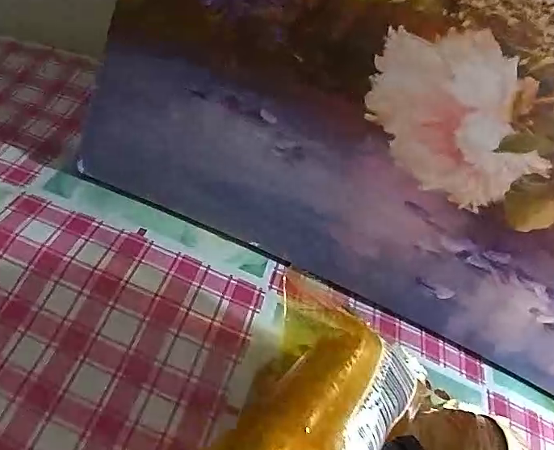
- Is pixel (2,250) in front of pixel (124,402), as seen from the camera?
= no
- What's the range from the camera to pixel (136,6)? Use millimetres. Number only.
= 198
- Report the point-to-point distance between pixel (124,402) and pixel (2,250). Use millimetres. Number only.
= 86
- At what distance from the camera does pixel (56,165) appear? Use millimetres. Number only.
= 233
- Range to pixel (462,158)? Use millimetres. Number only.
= 205
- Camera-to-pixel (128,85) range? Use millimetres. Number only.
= 212
